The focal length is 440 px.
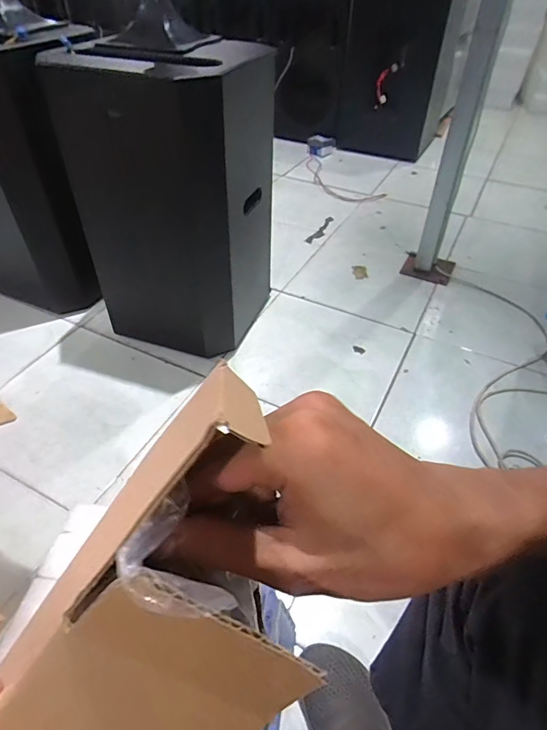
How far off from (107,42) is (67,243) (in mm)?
408

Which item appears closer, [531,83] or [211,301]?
[211,301]

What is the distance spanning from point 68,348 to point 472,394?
0.980 meters

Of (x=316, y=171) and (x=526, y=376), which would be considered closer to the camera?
(x=526, y=376)

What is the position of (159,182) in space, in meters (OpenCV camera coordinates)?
(-0.210, -0.335, 0.810)

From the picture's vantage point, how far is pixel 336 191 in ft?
5.642

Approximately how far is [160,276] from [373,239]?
820mm

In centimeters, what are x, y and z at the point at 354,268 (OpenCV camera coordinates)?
(24.5, -29.4, 134.3)

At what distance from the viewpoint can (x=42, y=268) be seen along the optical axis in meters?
1.074

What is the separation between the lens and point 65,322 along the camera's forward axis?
1.159m

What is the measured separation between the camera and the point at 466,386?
1.043 m

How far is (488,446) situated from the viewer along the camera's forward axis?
2.968 feet

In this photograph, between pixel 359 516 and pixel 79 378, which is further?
pixel 79 378

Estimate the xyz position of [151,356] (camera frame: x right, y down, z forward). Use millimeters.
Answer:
(-299, -20, 1084)

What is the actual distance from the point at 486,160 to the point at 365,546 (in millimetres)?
2602

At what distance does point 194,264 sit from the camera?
0.907 metres

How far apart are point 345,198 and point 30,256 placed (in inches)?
43.83

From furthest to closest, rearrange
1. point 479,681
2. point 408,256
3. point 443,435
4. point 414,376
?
point 408,256 → point 414,376 → point 443,435 → point 479,681

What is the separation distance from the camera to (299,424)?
0.511 feet

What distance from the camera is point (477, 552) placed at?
174mm

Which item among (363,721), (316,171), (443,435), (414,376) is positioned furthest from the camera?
(316,171)

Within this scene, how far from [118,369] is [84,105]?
0.550 meters

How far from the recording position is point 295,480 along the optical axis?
0.501ft
